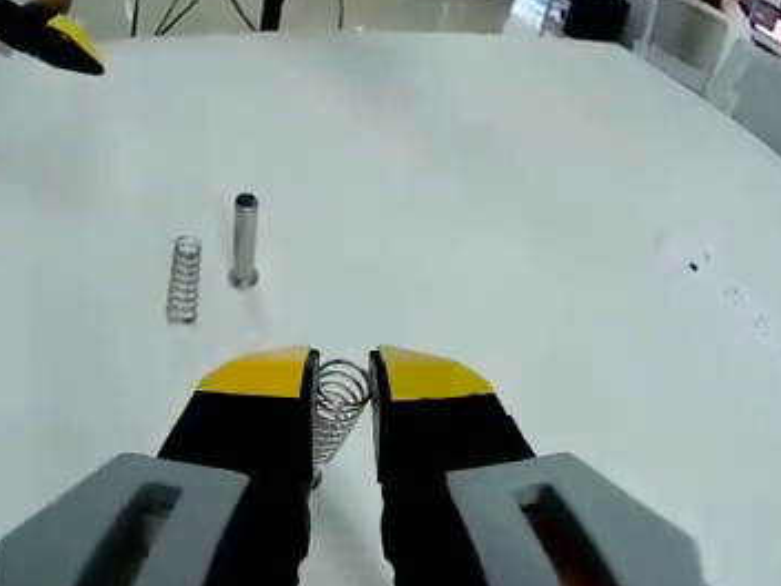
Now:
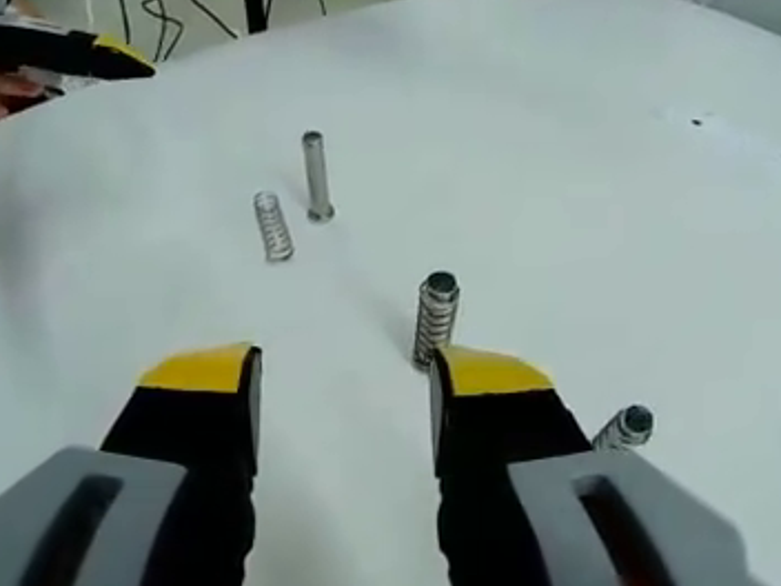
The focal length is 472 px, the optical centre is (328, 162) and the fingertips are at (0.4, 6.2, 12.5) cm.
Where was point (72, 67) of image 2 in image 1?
[21, 44]
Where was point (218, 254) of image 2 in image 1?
[120, 296]
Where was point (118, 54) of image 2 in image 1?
[68, 42]
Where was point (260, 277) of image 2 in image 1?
[157, 335]
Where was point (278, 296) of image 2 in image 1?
[174, 360]
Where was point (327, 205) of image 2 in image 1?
[251, 270]
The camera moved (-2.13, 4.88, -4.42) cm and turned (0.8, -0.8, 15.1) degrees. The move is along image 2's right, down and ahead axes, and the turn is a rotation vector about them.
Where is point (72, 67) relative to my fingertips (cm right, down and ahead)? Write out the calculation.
Match in image 1: (21, 44)
Lens distortion: too large to triangulate
Depth by eye ≈ 25.7 cm
Right of the camera ≈ -15.8 cm
Down from the camera ≈ -5.8 cm
Offset = (right, down, depth) - fingertips = (-15.8, -5.8, 25.7) - (0.4, 6.2, 12.5) = (-16.2, -12.0, 13.2) cm
Between the fingers? no
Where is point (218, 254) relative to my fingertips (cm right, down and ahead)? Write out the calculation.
Match in image 1: (120, 296)
Lens distortion: too large to triangulate
Depth by eye ≈ 28.4 cm
Right of the camera ≈ -6.8 cm
Down from the camera ≈ 5.7 cm
Offset = (right, down, depth) - fingertips = (-6.8, 5.7, 28.4) - (0.4, 6.2, 12.5) = (-7.2, -0.5, 15.9) cm
Between the fingers? no
